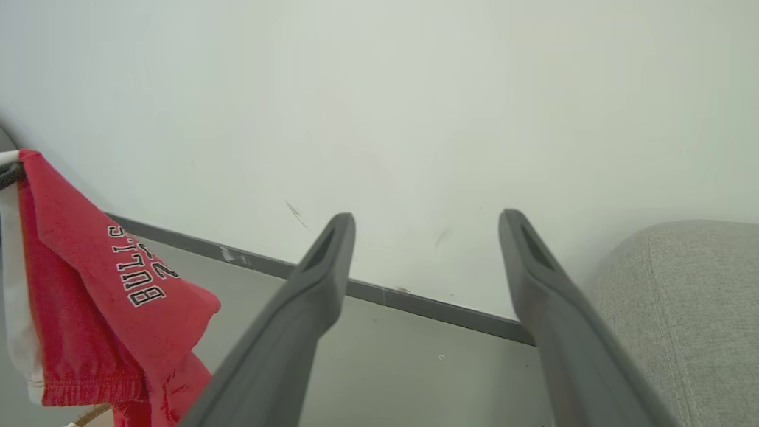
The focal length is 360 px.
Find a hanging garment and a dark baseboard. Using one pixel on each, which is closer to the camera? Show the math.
Hanging garment: at (97, 293), depth ≈ 22.2 cm
Dark baseboard: at (415, 300), depth ≈ 61.4 cm
Depths: 22.2 < 61.4
Closer to the camera: hanging garment
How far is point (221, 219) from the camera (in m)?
0.693
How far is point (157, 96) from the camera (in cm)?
56.9
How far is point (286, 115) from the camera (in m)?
0.497
